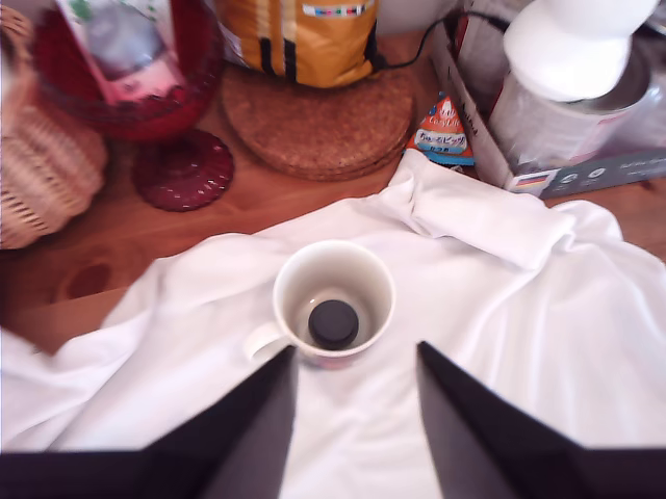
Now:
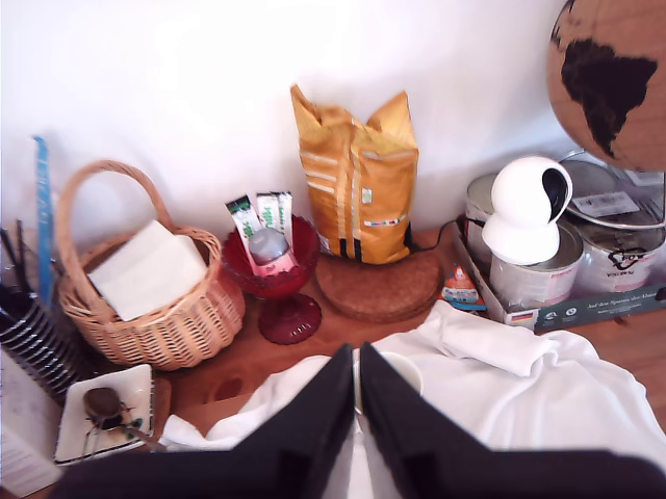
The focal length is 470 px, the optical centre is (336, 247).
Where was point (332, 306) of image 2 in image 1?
[250, 152]
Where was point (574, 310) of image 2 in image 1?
[602, 171]
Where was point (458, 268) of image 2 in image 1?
[446, 101]
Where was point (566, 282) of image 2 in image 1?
[609, 131]
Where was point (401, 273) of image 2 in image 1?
[355, 105]
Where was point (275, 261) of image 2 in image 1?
[139, 73]
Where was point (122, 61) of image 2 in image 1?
out of view
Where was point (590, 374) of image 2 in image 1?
[614, 264]
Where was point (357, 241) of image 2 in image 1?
[290, 45]
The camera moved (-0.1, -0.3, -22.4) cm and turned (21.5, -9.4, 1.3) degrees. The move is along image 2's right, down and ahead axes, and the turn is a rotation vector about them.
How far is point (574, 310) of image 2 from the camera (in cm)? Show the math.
Match in image 1: (602, 171)
Lens distortion: small
Corrected for the turn = (602, 171) rotated by (-21.5, 9.4, -1.3) degrees = (719, 344)
Disparity in x = 719 − 574 = 145 px
Pixels from centre = 719 − 336 = 383 px
Depth = (focal length × move right − pixels from centre × move ahead) / disparity = (470 × (-0.1) − 383 × (-22.4)) / 145 = (-47 − (-8579.2)) / 145 = 8532.2 / 145 = 58.8 cm
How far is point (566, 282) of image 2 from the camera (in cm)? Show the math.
Match in image 1: (609, 131)
Lens distortion: small
Corrected for the turn = (609, 131) rotated by (-21.5, 9.4, -1.3) degrees = (714, 300)
Disparity in x = 714 − 566 = 148 px
Pixels from centre = 714 − 336 = 378 px
Depth = (focal length × move right − pixels from centre × move ahead) / disparity = (470 × (-0.1) − 378 × (-22.4)) / 148 = (-47 − (-8467.2)) / 148 = 8420.2 / 148 = 56.9 cm
